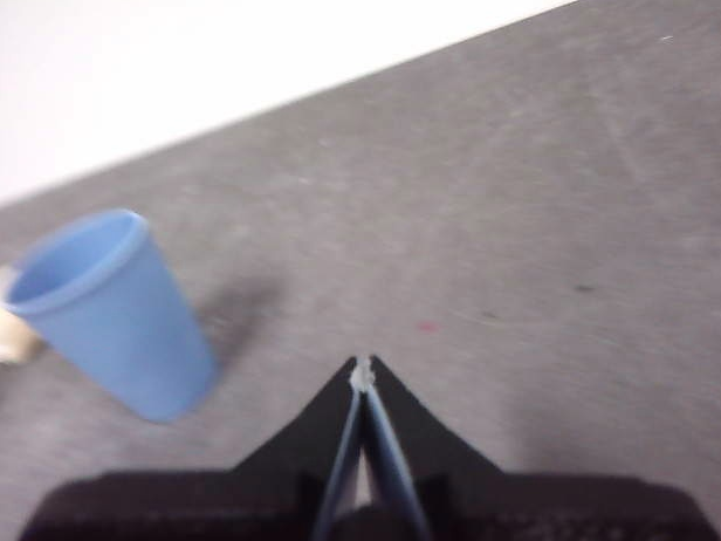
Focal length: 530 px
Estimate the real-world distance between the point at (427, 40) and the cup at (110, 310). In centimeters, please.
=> 56.7 centimeters
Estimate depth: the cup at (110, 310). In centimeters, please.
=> 26.6 centimeters
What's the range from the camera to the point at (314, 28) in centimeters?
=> 67.3 centimeters
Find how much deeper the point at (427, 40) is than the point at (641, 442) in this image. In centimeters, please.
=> 47.4 centimeters
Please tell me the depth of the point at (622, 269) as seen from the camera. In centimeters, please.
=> 28.4 centimeters
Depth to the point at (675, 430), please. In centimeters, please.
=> 21.0 centimeters
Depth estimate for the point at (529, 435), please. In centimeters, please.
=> 23.0 centimeters
